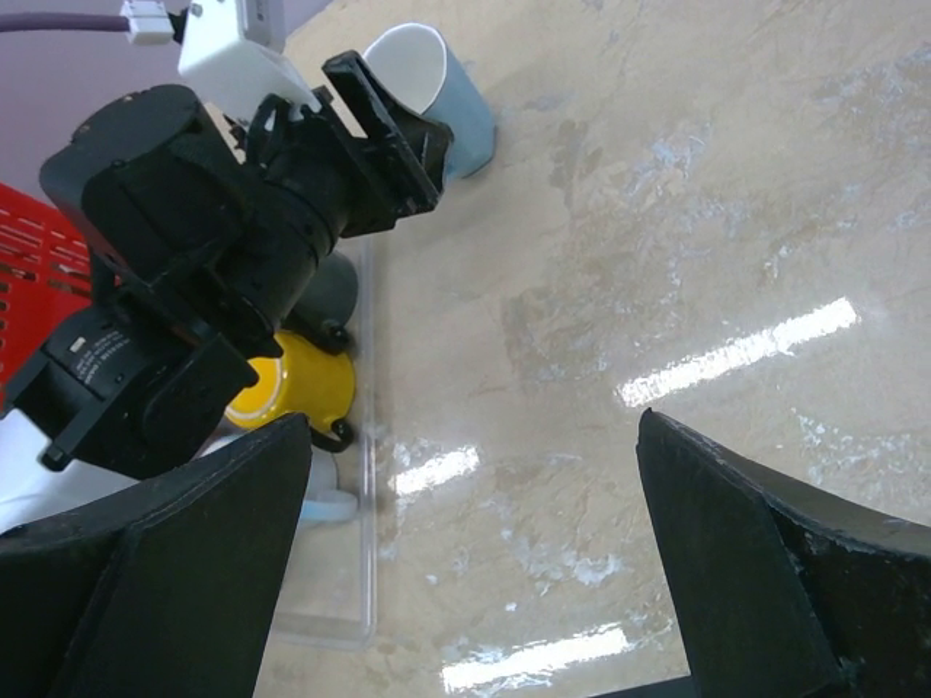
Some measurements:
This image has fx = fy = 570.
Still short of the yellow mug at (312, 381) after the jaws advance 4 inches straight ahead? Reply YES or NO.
YES
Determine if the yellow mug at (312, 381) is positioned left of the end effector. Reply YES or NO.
YES
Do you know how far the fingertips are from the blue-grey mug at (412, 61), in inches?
The distance from the fingertips to the blue-grey mug at (412, 61) is 14.6 inches.
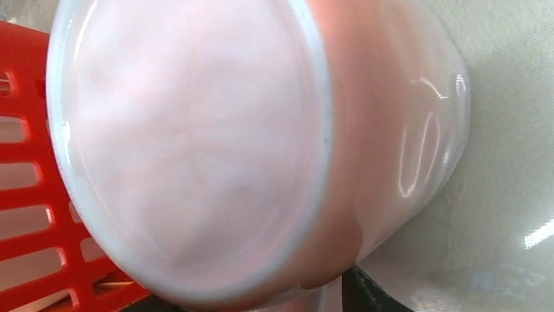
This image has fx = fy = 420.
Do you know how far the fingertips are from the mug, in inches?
The distance from the fingertips to the mug is 3.2 inches.
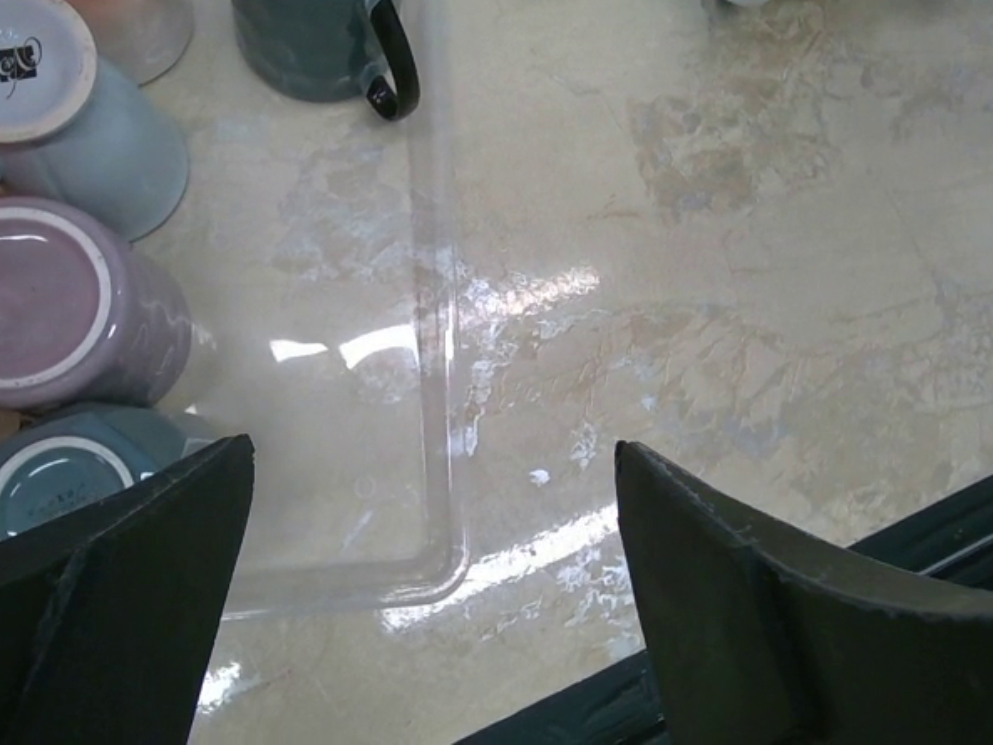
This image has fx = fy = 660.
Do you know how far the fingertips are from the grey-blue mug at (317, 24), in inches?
The distance from the fingertips to the grey-blue mug at (317, 24) is 9.6 inches.
